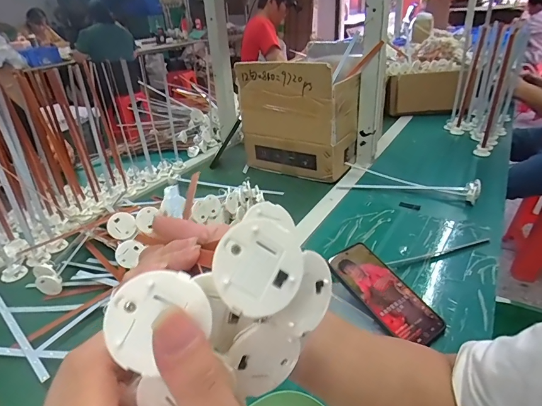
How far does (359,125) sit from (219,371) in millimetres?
843

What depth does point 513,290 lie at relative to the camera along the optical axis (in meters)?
1.557

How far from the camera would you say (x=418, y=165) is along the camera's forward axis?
1040 millimetres

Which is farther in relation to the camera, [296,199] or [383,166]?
[383,166]

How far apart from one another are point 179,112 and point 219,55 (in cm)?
25.7

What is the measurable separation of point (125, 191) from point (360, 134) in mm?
604

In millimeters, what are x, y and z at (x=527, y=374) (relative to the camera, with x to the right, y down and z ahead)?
(178, 119, 244)

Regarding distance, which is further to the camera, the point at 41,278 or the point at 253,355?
the point at 41,278

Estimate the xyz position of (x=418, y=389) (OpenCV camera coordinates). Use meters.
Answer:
(0.115, 0.145, 0.274)

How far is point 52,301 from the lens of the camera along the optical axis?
55.6cm

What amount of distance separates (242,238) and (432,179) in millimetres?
1016

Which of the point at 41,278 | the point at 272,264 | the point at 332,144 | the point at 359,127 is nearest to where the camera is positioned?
the point at 272,264

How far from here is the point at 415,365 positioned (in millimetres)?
290

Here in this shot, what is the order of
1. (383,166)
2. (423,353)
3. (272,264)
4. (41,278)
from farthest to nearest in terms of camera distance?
(383,166) > (41,278) > (423,353) > (272,264)

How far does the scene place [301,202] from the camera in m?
0.846

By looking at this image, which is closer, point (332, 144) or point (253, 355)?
point (253, 355)

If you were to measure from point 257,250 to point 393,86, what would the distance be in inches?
50.44

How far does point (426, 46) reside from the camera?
1846 mm

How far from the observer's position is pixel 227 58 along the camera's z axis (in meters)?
1.014

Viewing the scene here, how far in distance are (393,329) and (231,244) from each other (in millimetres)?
385

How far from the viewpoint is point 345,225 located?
2.208 ft

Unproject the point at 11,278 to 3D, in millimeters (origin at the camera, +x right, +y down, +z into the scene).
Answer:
(-451, 132, 611)

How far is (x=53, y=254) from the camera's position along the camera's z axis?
2.208 feet
